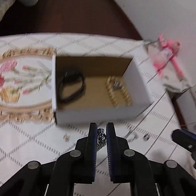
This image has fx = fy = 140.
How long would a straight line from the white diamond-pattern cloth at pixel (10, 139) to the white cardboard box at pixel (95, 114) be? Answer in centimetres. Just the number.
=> 16.9
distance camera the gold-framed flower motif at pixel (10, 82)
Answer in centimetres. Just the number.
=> 26.6
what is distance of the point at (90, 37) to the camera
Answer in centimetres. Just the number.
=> 40.3
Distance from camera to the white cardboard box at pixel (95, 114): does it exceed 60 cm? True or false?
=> false
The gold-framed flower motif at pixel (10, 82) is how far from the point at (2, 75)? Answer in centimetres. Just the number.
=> 3.3
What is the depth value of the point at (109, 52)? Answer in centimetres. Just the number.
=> 38.3
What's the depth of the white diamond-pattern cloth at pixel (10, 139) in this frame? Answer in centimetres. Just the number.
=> 21.2
